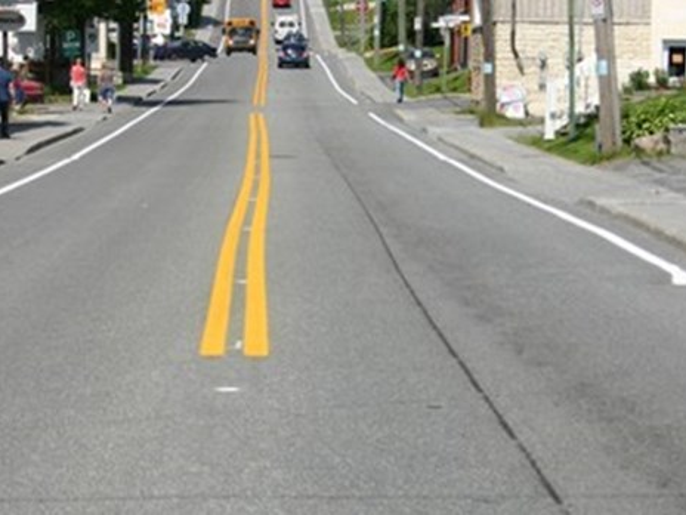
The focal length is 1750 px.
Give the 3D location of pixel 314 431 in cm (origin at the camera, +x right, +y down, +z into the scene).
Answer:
(-15, 91, 914)

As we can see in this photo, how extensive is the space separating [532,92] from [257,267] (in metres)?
46.8

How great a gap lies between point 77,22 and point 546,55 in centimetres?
1818

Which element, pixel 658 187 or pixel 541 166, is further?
pixel 541 166

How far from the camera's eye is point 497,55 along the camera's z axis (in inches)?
2471

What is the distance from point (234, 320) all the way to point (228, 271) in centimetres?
302

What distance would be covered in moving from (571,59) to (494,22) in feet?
73.7

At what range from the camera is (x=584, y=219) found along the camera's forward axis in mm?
22276

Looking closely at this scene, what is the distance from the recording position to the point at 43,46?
75.5 metres

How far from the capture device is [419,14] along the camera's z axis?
76.2 meters

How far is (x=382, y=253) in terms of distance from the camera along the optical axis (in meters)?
17.8

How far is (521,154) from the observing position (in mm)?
37795

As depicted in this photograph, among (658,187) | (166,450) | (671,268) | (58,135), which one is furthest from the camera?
(58,135)

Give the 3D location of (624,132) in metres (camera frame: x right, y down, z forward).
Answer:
(5.64, -2.50, 35.02)

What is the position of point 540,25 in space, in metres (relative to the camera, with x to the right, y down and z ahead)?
(7.10, -8.32, 62.84)

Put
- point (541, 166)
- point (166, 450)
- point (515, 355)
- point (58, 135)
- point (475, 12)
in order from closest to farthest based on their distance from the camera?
point (166, 450), point (515, 355), point (541, 166), point (58, 135), point (475, 12)

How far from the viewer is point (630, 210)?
22.4 meters

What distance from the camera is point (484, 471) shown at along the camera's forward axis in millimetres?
8315

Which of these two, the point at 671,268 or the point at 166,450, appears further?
the point at 671,268

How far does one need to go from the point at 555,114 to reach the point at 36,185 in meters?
18.0

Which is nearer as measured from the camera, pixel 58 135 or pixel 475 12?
pixel 58 135

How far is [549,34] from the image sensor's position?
6274 centimetres

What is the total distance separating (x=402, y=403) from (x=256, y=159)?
25.2 meters
